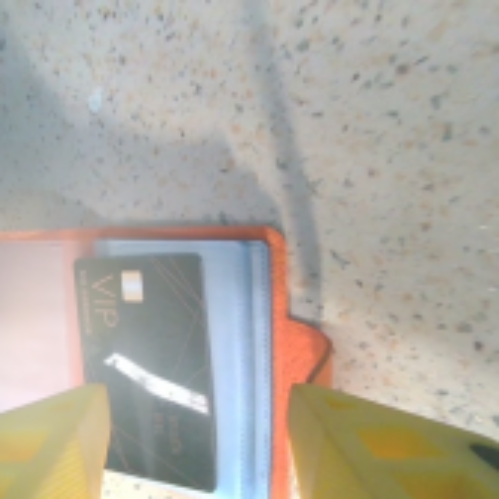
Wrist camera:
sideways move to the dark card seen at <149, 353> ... Left: 0.7 inches.
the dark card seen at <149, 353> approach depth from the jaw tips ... 1.9 inches.
